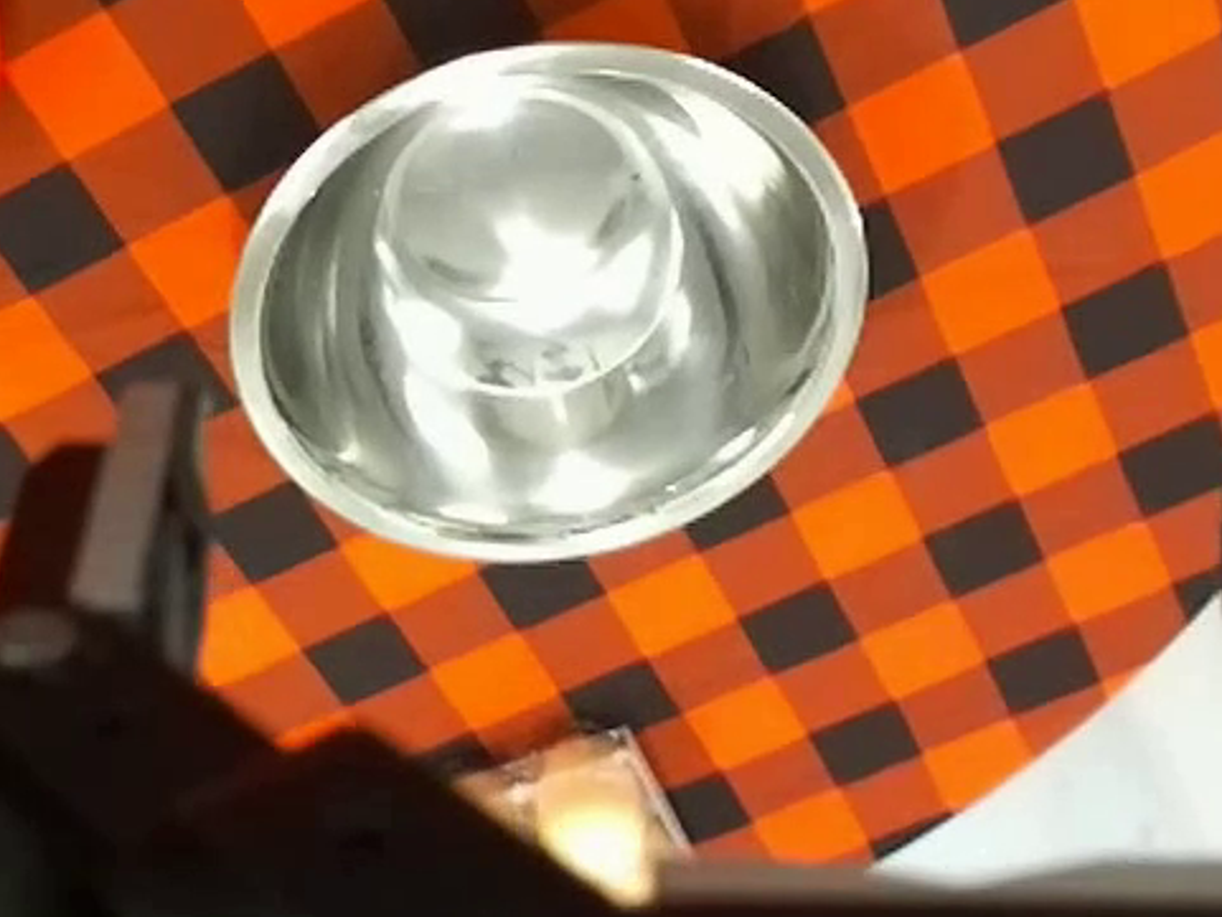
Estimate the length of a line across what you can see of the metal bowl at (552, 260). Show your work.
Real size ≈ 19.8 cm
Opposite edges: (235, 302), (862, 302)
Size in pixels = 862 - 235 = 627 px
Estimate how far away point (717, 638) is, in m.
0.775
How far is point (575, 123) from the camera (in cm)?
62.6
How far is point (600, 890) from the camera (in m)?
0.088
